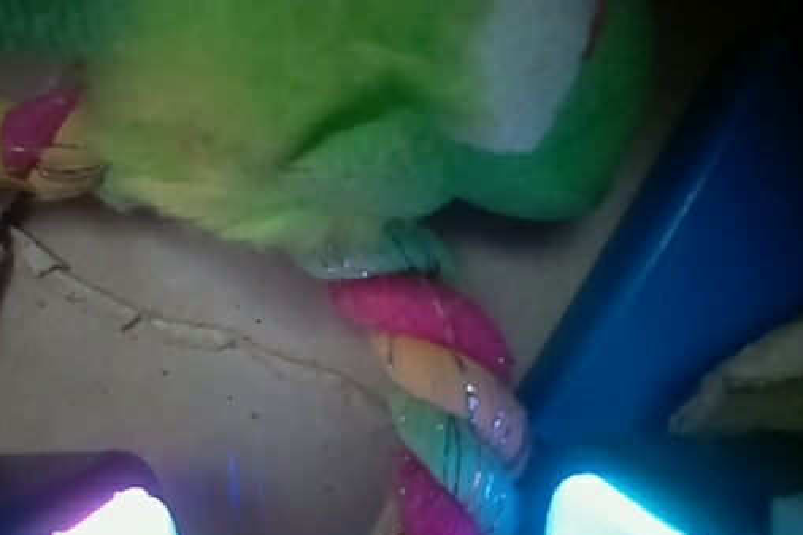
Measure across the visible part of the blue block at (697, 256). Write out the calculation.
Actual size ~ 2.6 cm
Edges: (627, 212), (792, 316)
Size in pixels = sqrt((792 - 627)**2 + (316 - 212)**2) = 195 px
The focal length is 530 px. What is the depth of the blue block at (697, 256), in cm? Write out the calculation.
Distance = focal length * actual size / size in pixels = 530 * 2.6 / 195 = 7.1 cm
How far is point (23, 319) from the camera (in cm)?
8.5
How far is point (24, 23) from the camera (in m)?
0.037
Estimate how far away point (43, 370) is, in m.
0.086
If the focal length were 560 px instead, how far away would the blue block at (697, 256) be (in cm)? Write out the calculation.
Distance = focal length * actual size / size in pixels = 560 * 2.6 / 195 = 7.5 cm
